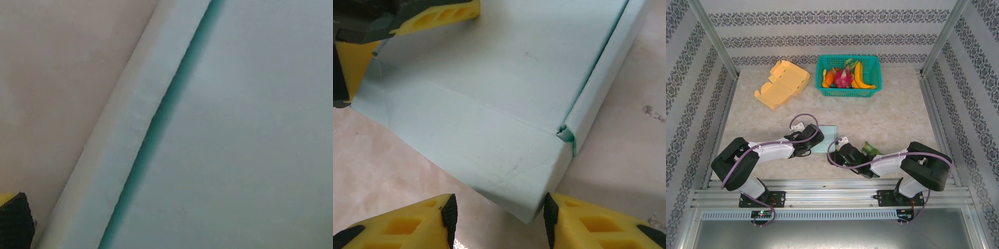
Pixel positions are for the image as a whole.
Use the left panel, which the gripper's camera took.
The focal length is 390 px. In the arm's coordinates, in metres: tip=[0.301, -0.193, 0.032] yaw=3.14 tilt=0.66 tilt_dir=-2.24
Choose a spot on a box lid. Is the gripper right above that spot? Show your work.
Box lid: at (307, 131)
Going straight down, the gripper lands at: (205, 216)
Gap right in the image ≈ 0.021 m
Gap up in the image ≈ 0.021 m
Image right, in the arm's axes = (cos(yaw), sin(yaw)) = (cos(3.14), sin(3.14)) = (-1.000, 0.002)
Image up, in the arm's axes = (-sin(yaw), cos(yaw)) = (-0.002, -1.000)
Move = gap right × image right + gap up × image up = 0.021 × (-1.000, 0.002) + 0.021 × (-0.002, -1.000) = (-0.021, -0.021) m
New position = tip + move = (0.301, -0.193) + (-0.021, -0.021) = (0.280, -0.214) m
Length of the move = √((-0.021)² + (-0.021)²) = 0.030 m
Lined up (within 0.02 m)? 0.030 ≥ 0.02, so no
